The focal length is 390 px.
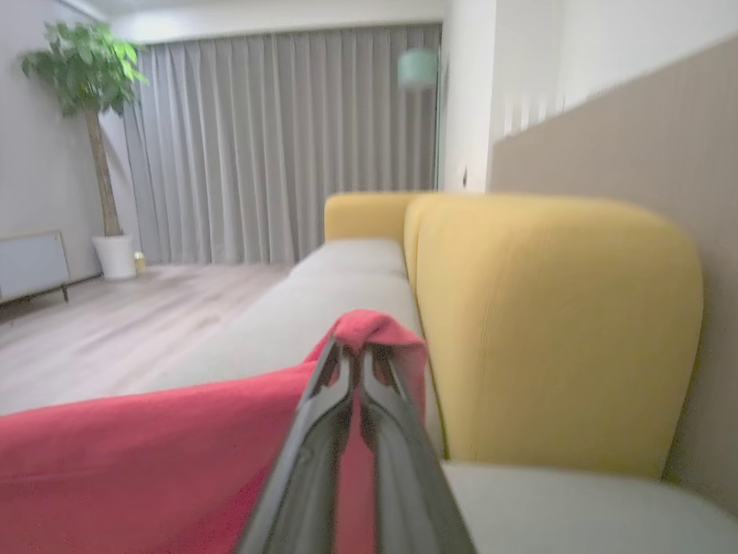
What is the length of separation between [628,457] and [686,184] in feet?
1.330

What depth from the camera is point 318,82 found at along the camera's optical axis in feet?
11.913

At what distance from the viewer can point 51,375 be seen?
4.885 ft

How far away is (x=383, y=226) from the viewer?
290.8 cm

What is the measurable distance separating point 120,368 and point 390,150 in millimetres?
2966

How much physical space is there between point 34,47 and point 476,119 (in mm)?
3204

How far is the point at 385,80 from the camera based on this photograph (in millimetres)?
3608

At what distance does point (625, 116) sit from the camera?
74.5 centimetres

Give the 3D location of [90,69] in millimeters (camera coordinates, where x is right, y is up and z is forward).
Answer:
(-2094, 1560, 2845)

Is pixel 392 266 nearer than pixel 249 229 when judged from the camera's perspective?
Yes

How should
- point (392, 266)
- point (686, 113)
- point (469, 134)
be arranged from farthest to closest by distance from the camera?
point (469, 134), point (392, 266), point (686, 113)

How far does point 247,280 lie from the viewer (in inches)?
124.67

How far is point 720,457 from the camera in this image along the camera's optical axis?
0.476 meters

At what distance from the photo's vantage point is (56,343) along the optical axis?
6.008 feet

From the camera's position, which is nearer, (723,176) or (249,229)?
(723,176)

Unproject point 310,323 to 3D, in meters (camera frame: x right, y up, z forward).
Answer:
(-0.153, -0.123, 0.991)

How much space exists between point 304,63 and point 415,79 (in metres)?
1.154

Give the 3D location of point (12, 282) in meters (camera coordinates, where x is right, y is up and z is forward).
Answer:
(-2.110, -0.026, 2.131)

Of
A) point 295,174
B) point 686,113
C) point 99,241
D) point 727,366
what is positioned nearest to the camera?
point 727,366

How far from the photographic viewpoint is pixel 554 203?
22.17 inches

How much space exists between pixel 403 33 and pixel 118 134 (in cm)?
284.9

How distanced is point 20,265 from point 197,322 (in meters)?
1.173

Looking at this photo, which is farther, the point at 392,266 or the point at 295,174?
the point at 295,174
